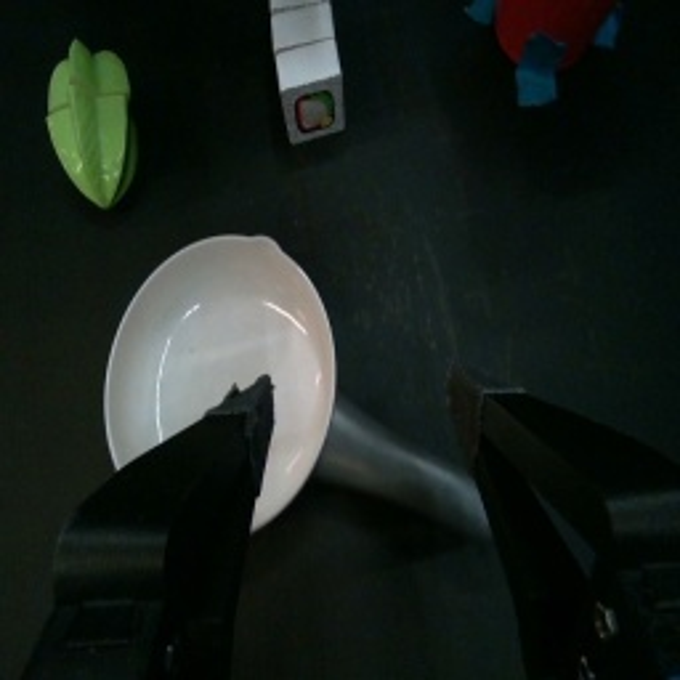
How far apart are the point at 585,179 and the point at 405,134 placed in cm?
11.1

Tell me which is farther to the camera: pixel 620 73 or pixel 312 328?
pixel 620 73

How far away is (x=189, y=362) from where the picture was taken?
0.757ft

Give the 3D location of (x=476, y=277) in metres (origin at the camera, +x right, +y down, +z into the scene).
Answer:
(0.078, -0.027, 0.237)

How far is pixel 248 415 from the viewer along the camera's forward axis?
0.115 meters

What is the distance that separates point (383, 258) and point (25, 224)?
9.45 inches

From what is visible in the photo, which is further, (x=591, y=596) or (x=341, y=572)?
(x=341, y=572)

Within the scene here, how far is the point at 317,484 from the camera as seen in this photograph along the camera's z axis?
0.214 m

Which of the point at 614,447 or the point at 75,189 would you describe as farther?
the point at 75,189

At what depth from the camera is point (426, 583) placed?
19.7 cm

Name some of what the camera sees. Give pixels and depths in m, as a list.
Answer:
- pan (229, 373): 0.228 m

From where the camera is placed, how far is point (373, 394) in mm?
223

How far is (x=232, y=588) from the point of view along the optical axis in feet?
0.343

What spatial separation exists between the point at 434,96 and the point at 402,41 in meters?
0.045

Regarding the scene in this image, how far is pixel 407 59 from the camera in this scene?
0.943 feet

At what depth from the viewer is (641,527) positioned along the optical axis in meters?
0.070

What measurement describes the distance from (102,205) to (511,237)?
0.815ft

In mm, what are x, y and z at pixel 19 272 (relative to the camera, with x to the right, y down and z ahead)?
(-206, -33, 266)
